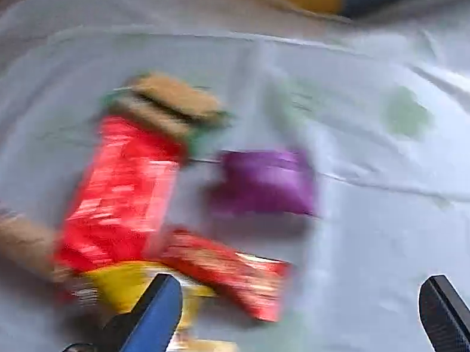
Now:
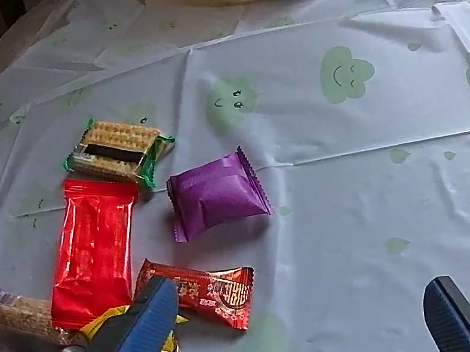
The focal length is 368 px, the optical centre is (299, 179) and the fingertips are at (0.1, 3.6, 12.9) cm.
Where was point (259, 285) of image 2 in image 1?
[290, 282]
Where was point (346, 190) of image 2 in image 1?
[389, 219]
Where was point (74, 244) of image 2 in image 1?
[99, 184]
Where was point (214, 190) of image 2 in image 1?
[266, 178]
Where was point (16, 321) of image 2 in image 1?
[9, 240]
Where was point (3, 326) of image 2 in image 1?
out of view
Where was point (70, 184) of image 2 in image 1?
[108, 123]
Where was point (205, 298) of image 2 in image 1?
[234, 278]
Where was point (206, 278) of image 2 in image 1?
[239, 259]
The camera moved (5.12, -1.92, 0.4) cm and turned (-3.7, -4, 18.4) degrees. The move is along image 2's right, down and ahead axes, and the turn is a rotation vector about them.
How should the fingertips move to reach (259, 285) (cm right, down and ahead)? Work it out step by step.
In image 1: (290, 282)
Lens distortion: small
With the camera's turn undone = (290, 282) rotated by (3.7, 4, -18.4) degrees = (344, 251)
Disparity in x = 344 − 259 = 85 px
Pixels from centre = 344 − 299 = 45 px
Depth = (focal length × move right − pixels from centre × move ahead) ÷ disparity = (368 × 5.12 − 45 × 0.4) ÷ 85 = (1884.16 − 18) ÷ 85 = 1866.16 ÷ 85 = 22.0 cm
Right of the camera ≈ -2.5 cm
Down from the camera ≈ 6.6 cm
From the fingertips = (right, down, depth) − fingertips = (-2.5, 6.6, 22.0) − (0.1, 3.6, 12.9) = (-2.6, 3.0, 9.1) cm
Would closing now pinch that exact spot? no
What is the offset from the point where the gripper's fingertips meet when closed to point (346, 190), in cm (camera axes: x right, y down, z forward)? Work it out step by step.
In image 1: (389, 219)
Lens distortion: small
With the camera's turn undone = (389, 219) rotated by (3.7, 4, -18.4) degrees = (421, 161)
Disparity in x = 421 − 346 = 75 px
Pixels from centre = 421 − 299 = 122 px
Depth = (focal length × move right − pixels from centre × move ahead) ÷ disparity = (368 × 5.12 − 122 × 0.4) ÷ 75 = (1884.16 − 48.8) ÷ 75 = 1835.36 ÷ 75 = 24.5 cm
Right of the camera = (x − centre x) × depth ÷ focal length = (346 − 299) × 24.5 ÷ 368 = 3.1 cm
Down from the camera = (y − centre y) × depth ÷ focal length = (190 − 179) × 24.5 ÷ 368 = 0.7 cm
From the fingertips = (right, down, depth) − fingertips = (3.1, 0.7, 24.5) − (0.1, 3.6, 12.9) = (3.0, -2.9, 11.6) cm
Would closing now pinch that exact spot? no
